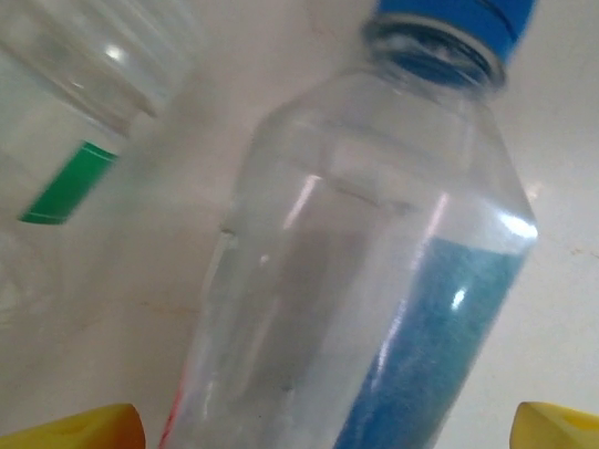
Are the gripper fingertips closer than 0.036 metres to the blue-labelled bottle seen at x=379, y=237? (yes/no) no
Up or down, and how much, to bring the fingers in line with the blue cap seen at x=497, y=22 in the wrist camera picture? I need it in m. up: 0.079 metres
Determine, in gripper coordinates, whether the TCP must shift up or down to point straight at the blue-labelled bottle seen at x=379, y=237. up
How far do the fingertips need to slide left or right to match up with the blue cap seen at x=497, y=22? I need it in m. right: 0.040 metres
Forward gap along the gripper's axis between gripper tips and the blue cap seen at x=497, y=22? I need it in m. 0.048 metres
